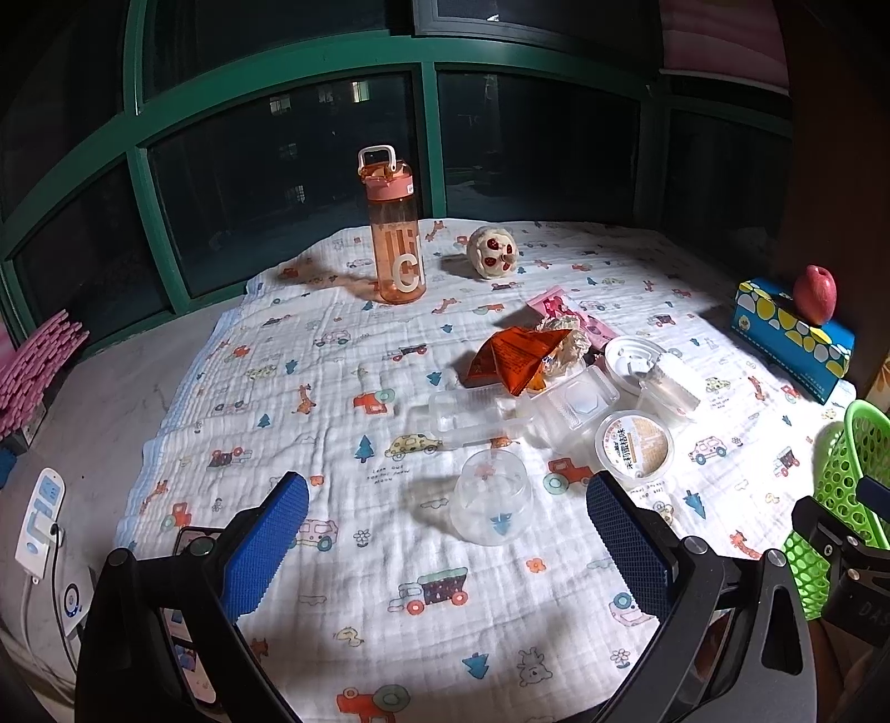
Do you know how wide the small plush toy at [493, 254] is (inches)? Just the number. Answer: 3.2
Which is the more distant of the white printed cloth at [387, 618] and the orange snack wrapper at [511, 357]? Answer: orange snack wrapper
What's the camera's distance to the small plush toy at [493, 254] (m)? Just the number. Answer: 0.519
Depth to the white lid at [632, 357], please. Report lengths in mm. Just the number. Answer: 367
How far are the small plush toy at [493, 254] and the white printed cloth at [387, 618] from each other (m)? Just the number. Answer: 0.503
